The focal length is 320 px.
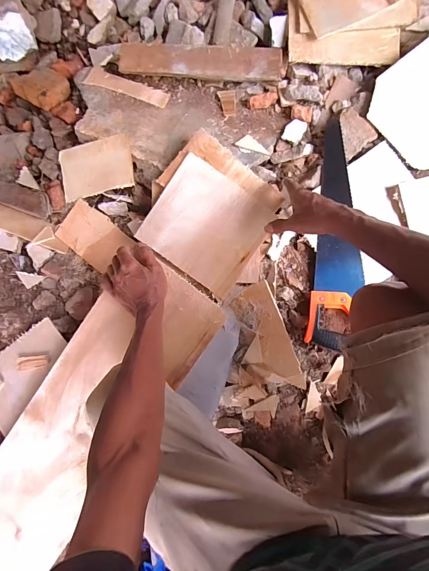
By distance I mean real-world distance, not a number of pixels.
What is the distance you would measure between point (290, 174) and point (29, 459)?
768 millimetres

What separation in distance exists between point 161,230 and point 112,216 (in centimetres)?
14.5

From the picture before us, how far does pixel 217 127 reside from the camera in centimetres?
65.4

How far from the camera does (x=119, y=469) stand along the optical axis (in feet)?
1.028

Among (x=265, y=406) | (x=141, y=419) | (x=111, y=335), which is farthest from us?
(x=265, y=406)

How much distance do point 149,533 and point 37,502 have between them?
35.6 cm

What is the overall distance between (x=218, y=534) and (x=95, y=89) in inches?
33.42

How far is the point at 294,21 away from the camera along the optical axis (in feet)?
2.033

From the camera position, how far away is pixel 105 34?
0.733 m

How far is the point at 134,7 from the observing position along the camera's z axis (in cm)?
71.6

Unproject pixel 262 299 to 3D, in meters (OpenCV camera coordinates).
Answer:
(0.095, 0.028, 0.626)

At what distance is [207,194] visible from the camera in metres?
0.600

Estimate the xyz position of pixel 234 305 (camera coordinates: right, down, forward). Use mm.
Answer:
(40, 40, 639)

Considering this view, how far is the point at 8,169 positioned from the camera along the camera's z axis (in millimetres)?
732

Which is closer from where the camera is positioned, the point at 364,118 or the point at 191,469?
the point at 191,469

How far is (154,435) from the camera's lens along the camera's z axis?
360 millimetres

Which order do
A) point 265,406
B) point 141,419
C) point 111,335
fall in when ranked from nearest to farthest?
1. point 141,419
2. point 111,335
3. point 265,406

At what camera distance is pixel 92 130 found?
67.6cm

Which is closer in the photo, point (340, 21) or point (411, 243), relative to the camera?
point (411, 243)

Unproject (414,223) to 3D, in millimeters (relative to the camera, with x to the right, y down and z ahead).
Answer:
(372, -116, 595)

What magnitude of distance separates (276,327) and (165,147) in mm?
426

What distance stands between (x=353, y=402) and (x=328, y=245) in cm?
30.8

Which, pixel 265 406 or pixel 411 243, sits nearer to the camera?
pixel 411 243
